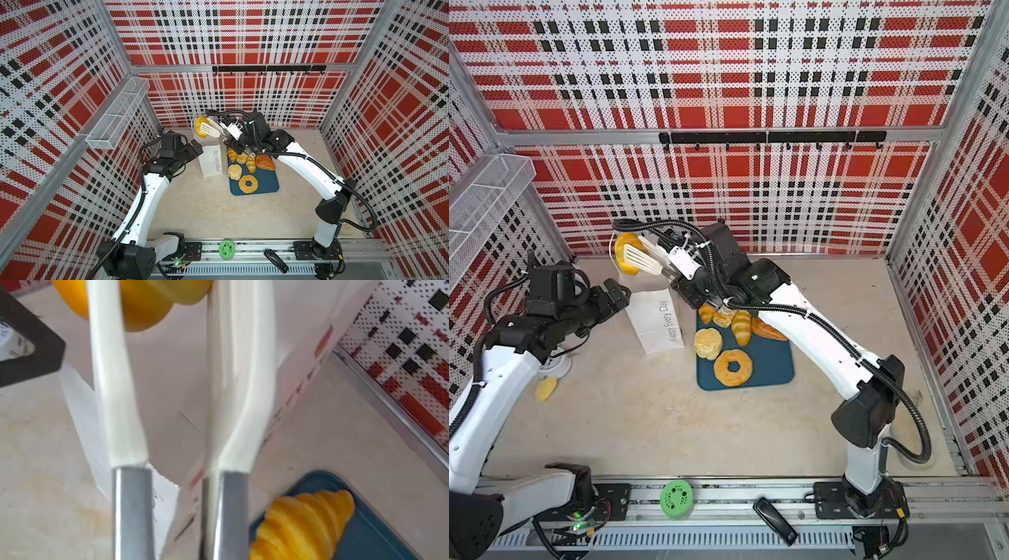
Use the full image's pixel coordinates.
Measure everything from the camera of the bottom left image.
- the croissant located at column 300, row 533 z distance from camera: 40 cm
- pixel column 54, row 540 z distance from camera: 39 cm
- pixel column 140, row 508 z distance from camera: 7 cm
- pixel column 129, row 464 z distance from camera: 7 cm
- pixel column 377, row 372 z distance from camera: 61 cm
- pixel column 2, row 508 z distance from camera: 40 cm
